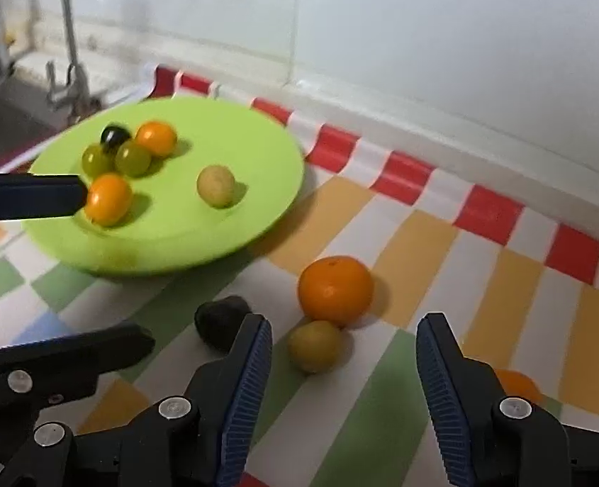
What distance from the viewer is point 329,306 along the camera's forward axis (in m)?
0.222

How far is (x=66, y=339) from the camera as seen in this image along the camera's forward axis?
0.378ft

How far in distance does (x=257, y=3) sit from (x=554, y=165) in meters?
0.284

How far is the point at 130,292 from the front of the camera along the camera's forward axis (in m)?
0.247

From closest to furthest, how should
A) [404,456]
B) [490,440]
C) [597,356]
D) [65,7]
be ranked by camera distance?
[490,440] → [404,456] → [597,356] → [65,7]

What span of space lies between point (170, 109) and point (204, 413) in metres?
0.352

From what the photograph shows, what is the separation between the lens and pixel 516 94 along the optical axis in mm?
273

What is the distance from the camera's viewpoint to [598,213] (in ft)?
0.886

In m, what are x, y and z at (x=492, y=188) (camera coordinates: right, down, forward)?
(0.147, -0.040, 0.309)

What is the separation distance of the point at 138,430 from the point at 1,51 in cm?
67.8

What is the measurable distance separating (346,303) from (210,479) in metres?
0.159

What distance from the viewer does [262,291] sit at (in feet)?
0.841

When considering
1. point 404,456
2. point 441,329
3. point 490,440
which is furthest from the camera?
point 404,456

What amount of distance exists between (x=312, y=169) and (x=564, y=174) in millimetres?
200

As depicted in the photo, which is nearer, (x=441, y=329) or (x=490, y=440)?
(x=490, y=440)

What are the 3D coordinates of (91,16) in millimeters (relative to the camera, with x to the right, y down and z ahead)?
(-284, -290, 475)

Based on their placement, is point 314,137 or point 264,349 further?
point 314,137

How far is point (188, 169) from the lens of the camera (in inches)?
13.06

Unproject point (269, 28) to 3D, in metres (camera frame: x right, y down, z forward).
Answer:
(-0.030, -0.190, 0.354)

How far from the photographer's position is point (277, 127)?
0.354m

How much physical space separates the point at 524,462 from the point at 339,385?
0.519 feet

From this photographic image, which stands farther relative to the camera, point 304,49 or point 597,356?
point 304,49

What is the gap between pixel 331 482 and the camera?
0.175m
